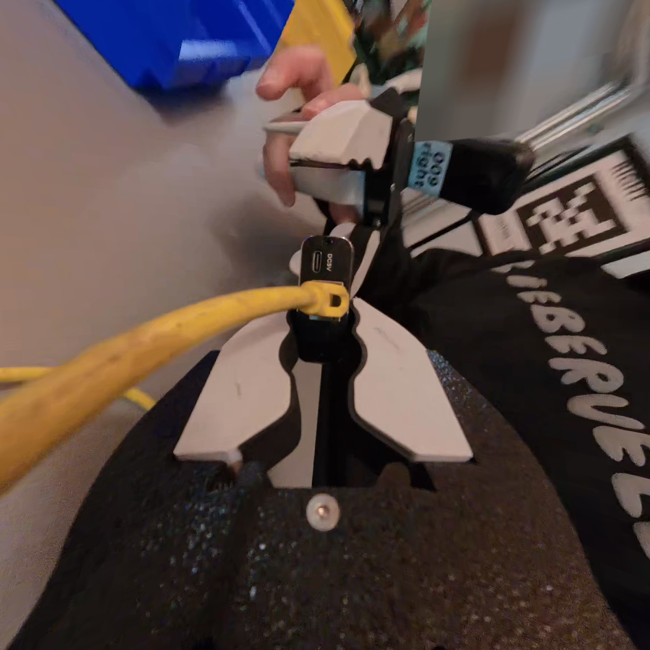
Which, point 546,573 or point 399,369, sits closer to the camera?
point 546,573

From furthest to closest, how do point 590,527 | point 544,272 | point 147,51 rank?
point 544,272 > point 590,527 > point 147,51

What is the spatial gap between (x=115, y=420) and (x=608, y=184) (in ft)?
2.887

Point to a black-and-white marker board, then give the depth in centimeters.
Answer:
[569,211], 59.5 centimeters

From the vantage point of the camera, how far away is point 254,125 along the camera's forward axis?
348 millimetres

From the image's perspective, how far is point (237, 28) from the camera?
1.030 ft

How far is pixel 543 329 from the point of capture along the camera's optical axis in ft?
0.985

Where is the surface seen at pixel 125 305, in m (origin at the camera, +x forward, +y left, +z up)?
(0.166, 0.122, 0.012)

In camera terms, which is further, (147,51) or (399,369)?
(147,51)

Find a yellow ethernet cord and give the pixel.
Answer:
(158, 337)

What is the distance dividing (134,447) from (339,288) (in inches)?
3.05

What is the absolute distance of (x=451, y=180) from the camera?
20.6 cm

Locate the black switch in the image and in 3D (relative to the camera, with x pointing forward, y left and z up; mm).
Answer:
(325, 278), at (108, 0, 19)

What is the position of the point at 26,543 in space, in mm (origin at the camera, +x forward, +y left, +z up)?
(111, 121, -89)

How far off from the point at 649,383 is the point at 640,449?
0.222 ft

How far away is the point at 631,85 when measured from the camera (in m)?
2.586

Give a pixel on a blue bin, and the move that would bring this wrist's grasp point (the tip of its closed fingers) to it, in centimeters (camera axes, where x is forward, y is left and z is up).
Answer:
[176, 38], offset (4.1, 10.0, 18.3)

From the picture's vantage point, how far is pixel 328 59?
0.553 m

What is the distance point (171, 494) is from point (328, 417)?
27.2cm

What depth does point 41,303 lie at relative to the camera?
13.6 cm

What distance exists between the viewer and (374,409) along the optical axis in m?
0.073
